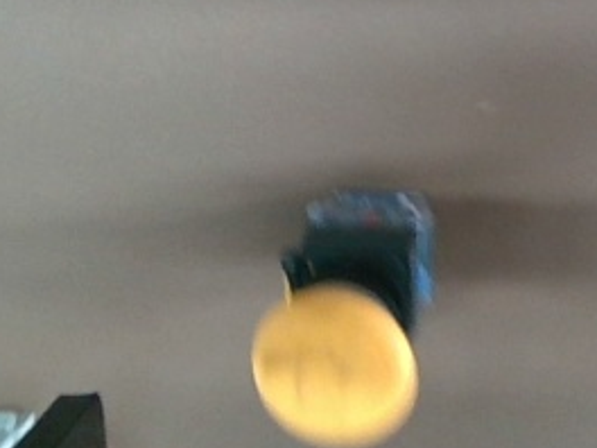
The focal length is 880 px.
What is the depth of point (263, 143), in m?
0.266
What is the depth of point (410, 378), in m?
0.203
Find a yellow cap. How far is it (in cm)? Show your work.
Pixel: (335, 367)
Edges: (301, 290), (367, 444)
Size in pixels = √((367 − 301)² + (444 − 290)²) = 168 px
True size ≈ 4.0 cm
Distance from the camera = focal length × true size ÷ size in pixels = 880 × 4.0 ÷ 168 = 21.0 cm
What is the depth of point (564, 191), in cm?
26.3
